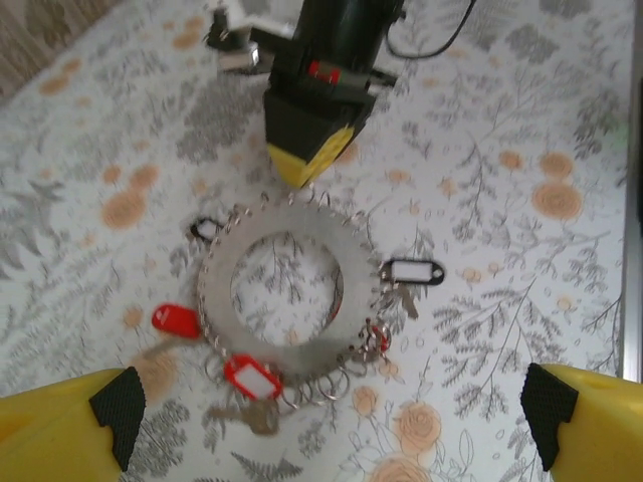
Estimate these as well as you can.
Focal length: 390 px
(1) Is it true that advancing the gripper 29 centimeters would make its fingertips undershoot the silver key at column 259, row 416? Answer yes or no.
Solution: No.
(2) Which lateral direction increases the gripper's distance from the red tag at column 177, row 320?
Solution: Right.
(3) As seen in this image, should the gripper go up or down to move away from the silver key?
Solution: Up.
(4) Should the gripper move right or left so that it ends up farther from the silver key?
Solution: Right.
